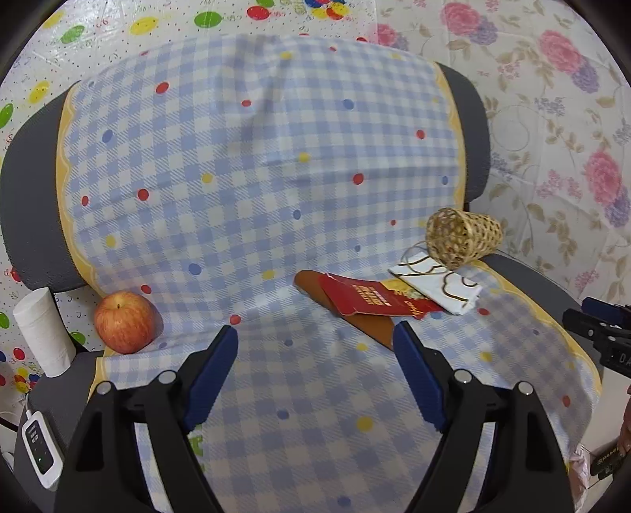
Compare the surface at [433, 278] with the red wrapper seen at [370, 300]: which one is closer to the camera? -> red wrapper seen at [370, 300]
Is the white printed wrapper seen at [438, 282] at a shallower depth than the surface at [348, 437]? -> no
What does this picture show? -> A black gripper with blue pads is in front of a dark chair draped with a blue and white checked cloth, on which an apple, a small woven basket, a red packet and a few other items rest.
Give the 3D distance separating the checked cloth seen at [251, 189] and the white printed wrapper seen at [438, 282]. I need it in meters. Roughly is fine. -> 0.26
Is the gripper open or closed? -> Open
Need depth of the checked cloth seen at [251, 189] from the camera. I need it in meters. Roughly is fine. -> 0.24
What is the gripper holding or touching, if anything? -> It isn't holding anything
